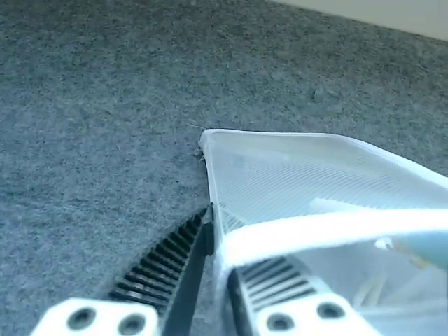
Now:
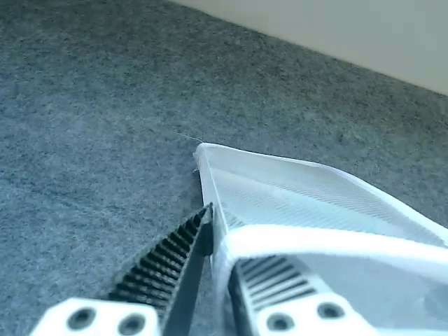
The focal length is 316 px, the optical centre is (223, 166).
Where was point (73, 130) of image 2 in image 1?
[22, 123]
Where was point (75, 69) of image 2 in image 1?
[17, 55]
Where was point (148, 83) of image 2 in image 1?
[99, 61]
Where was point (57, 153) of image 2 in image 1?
[7, 151]
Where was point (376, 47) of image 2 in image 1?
out of view
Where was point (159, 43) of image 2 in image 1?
[107, 14]
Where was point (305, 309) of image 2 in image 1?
on the gripper
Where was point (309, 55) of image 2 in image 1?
[274, 8]
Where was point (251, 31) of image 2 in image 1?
out of view
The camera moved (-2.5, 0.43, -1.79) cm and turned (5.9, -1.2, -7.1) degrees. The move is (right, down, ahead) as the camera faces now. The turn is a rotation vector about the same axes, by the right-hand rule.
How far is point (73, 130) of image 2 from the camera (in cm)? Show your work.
Match in image 1: (22, 123)
Lens distortion: small
With the camera's turn undone = (22, 123) rotated by (-5.9, 1.2, 7.1) degrees = (38, 133)
Parallax in x = 38 - 73 = -35 px
Pixels from centre = 38 - 223 = -185 px
Depth = (focal length * move right - pixels from centre * move ahead) / parallax = (316 * (-2.5) - (-185) * (-1.79)) / (-35) = (-790 - 331.15) / (-35) = -1121.15 / (-35) = 32.0 cm
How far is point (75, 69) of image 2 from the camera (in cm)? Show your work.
Match in image 1: (17, 55)
Lens distortion: small
With the camera's turn undone = (17, 55) rotated by (-5.9, 1.2, 7.1) degrees = (45, 69)
Parallax in x = 45 - 75 = -30 px
Pixels from centre = 45 - 223 = -178 px
Depth = (focal length * move right - pixels from centre * move ahead) / parallax = (316 * (-2.5) - (-178) * (-1.79)) / (-30) = (-790 - 318.62) / (-30) = -1108.62 / (-30) = 37.0 cm
